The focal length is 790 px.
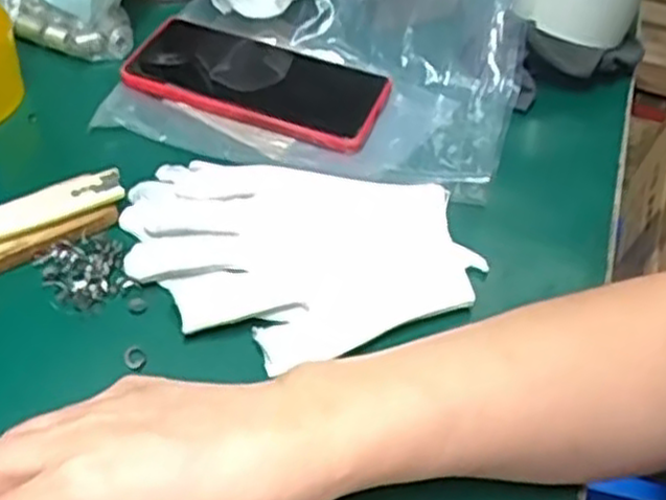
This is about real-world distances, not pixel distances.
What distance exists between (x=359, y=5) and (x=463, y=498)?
0.356 m

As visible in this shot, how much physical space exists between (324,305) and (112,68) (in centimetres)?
25.3

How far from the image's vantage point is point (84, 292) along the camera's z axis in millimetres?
391

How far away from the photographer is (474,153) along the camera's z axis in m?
0.497

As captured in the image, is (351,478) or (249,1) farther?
(249,1)

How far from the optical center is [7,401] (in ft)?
1.151

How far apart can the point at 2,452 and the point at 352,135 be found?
0.930 feet

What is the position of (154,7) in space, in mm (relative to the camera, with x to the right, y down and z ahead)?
(-135, -183, 591)

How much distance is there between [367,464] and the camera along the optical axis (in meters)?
0.282

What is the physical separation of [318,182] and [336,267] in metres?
0.056

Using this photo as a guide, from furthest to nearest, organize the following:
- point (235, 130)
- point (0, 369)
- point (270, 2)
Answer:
1. point (270, 2)
2. point (235, 130)
3. point (0, 369)

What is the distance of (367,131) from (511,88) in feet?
0.349

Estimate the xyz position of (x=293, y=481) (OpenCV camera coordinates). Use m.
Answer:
(-0.014, 0.080, 0.273)

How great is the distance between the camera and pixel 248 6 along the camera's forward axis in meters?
0.545

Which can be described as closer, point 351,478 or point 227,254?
point 351,478

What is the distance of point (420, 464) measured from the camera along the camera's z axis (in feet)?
0.970

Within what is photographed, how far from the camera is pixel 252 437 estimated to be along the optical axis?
273 millimetres

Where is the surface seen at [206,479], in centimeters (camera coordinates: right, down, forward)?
(-4.3, 7.7, 26.4)

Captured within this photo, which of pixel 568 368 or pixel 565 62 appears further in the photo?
pixel 565 62

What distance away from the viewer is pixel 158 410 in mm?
280

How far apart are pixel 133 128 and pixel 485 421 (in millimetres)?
288

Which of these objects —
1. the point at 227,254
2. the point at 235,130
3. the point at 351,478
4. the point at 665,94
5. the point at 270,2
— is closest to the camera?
the point at 351,478

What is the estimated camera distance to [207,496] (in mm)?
262
